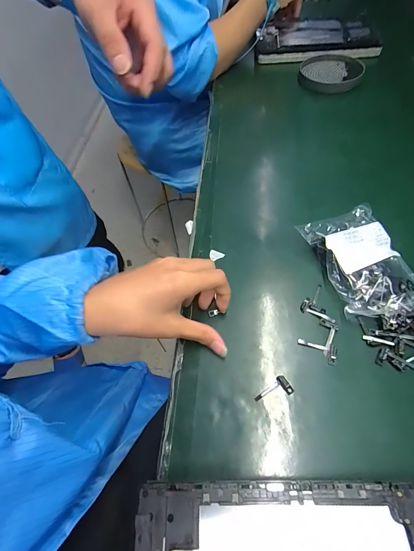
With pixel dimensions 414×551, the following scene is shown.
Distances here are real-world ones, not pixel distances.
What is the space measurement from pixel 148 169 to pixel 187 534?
0.852 meters

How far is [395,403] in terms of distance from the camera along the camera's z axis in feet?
0.825

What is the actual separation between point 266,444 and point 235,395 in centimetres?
4.6

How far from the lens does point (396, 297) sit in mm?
280

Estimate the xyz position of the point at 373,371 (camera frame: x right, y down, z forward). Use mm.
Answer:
(156, 90, 267)

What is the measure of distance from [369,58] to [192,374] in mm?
699

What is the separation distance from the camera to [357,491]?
202 mm

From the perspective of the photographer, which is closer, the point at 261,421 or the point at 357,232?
the point at 261,421

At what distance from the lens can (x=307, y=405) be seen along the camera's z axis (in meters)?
0.257

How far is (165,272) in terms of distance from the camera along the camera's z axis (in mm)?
260

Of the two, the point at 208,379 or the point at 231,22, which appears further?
the point at 231,22

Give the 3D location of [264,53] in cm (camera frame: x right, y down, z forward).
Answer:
(12.4, -48.3, 61.7)

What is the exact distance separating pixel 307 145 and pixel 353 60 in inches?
10.27

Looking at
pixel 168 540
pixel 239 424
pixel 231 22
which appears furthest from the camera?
pixel 231 22

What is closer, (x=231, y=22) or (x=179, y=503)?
(x=179, y=503)

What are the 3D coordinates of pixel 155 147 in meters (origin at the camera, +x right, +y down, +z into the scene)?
(-0.140, -0.352, 0.779)

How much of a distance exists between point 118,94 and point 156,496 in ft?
2.479

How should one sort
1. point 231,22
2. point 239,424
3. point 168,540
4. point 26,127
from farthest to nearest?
point 231,22, point 26,127, point 239,424, point 168,540

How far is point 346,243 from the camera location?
309 millimetres

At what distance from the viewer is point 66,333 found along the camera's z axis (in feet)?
0.789

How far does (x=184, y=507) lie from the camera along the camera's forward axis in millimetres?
202

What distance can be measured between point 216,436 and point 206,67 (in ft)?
2.005

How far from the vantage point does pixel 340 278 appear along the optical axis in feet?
0.978
